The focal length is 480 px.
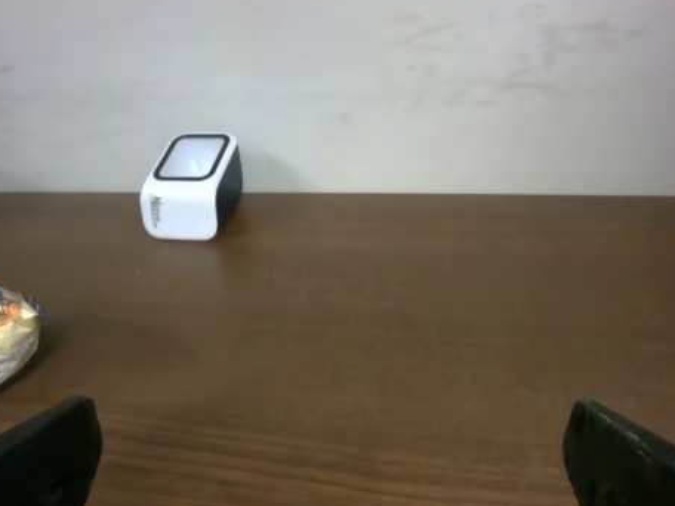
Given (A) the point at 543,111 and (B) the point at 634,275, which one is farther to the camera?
(A) the point at 543,111

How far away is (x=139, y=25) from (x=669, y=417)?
0.650 metres

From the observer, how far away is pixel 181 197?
0.522 m

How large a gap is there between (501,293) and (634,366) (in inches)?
4.59

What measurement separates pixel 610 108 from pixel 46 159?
0.751 meters

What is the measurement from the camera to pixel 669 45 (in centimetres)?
51.9

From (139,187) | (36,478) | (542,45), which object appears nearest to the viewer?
(36,478)

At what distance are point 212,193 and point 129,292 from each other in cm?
13.7

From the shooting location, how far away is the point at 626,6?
505mm

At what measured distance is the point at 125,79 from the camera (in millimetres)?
610

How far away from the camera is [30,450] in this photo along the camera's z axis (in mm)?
73

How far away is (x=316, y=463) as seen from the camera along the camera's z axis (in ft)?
0.939

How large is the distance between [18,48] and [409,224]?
0.550 m

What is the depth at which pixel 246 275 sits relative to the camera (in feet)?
1.559

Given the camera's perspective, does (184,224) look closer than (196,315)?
No

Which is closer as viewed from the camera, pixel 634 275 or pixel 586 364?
pixel 586 364

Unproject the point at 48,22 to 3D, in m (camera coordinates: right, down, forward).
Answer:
(-0.362, -0.288, 0.586)

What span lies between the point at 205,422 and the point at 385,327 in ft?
0.515

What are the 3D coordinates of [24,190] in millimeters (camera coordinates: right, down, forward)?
(-474, -95, 714)

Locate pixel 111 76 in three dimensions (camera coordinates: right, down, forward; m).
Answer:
(-0.292, -0.229, 0.611)

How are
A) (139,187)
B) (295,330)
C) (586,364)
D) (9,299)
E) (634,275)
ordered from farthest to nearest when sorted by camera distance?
(139,187)
(634,275)
(295,330)
(586,364)
(9,299)

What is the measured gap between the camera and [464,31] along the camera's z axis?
1.759 ft

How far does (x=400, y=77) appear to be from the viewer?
56.9cm
